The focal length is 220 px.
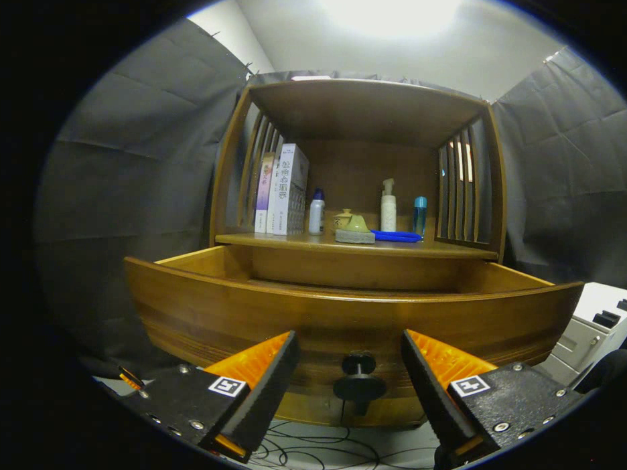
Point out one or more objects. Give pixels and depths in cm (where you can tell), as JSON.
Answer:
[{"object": "countertop stand books", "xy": [282, 190], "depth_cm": 50.3}, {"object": "wooden drawer", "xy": [343, 314], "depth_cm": 14.1}, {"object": "black knob", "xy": [359, 377]}, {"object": "small white bottle", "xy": [317, 214], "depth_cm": 57.4}, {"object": "blue bottle", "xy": [419, 215], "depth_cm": 56.3}, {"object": "pump bottle", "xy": [388, 207], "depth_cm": 59.1}]

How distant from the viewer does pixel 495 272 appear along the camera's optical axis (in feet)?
0.893

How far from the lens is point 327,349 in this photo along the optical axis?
144mm

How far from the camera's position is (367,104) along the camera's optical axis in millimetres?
429

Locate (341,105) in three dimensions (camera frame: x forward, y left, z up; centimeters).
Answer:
(44.9, -5.4, 36.7)

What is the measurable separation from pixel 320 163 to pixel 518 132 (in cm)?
128.0

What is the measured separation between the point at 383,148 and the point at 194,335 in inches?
29.84

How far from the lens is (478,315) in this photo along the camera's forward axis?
0.405 ft

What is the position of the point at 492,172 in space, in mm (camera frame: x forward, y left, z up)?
(307, -343, 149)

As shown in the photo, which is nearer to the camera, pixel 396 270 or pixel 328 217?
pixel 396 270

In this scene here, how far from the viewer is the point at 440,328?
130 mm

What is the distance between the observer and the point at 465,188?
43.9cm

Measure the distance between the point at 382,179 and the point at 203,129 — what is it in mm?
951

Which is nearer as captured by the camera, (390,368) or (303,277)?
(390,368)

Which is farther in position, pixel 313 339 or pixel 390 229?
pixel 390 229

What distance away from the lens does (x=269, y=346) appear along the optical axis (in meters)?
0.121

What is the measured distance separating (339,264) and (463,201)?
0.359 metres

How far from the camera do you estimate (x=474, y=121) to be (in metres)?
0.361
